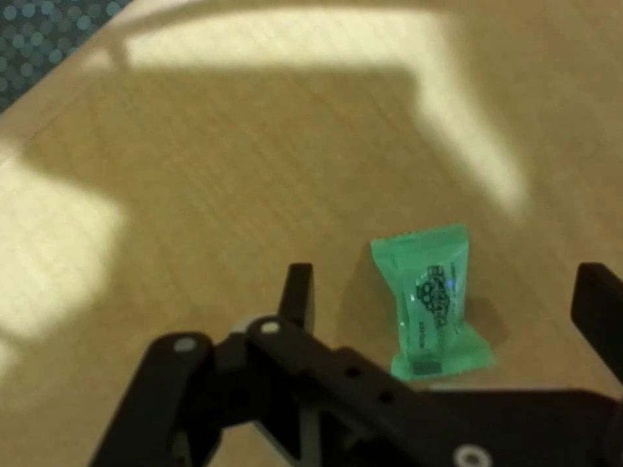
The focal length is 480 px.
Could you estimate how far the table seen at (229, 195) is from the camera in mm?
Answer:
192 millimeters.
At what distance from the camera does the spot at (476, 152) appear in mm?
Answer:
177 millimeters.
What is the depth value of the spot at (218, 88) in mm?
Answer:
193 millimeters.
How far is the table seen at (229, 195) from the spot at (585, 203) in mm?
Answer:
135 millimeters.
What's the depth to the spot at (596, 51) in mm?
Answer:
171 millimeters.
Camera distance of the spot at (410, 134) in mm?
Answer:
181 millimeters.
